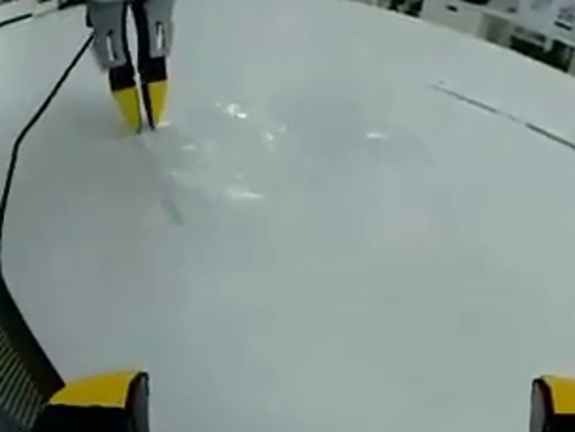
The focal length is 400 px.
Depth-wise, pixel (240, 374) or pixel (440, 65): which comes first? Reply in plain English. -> Pixel (240, 374) sits closer.
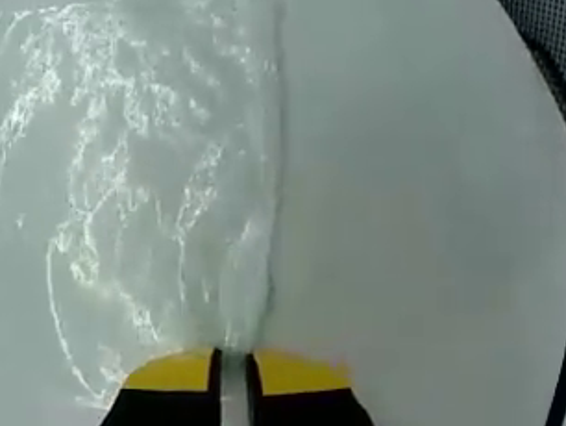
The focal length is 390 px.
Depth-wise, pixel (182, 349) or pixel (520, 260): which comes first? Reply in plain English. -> Pixel (182, 349) sits closer.
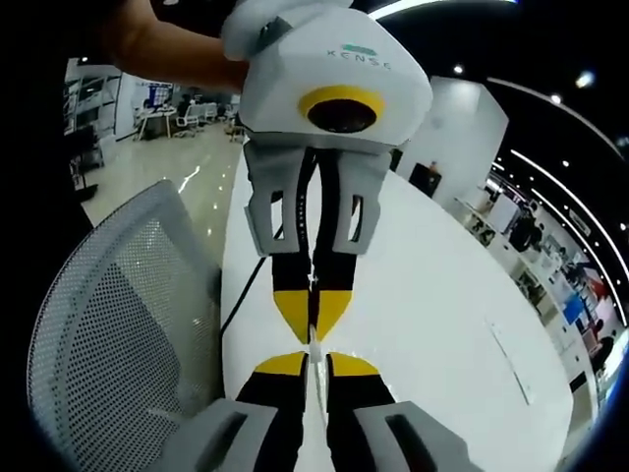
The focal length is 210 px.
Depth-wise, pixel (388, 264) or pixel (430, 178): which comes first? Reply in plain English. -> Pixel (388, 264) sits closer.
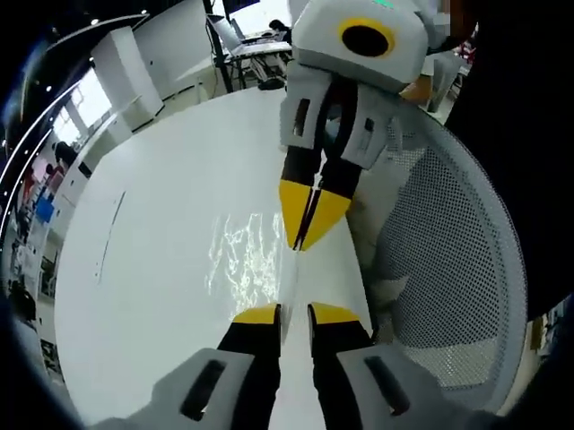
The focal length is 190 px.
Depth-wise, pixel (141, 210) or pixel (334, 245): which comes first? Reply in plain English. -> Pixel (334, 245) sits closer.
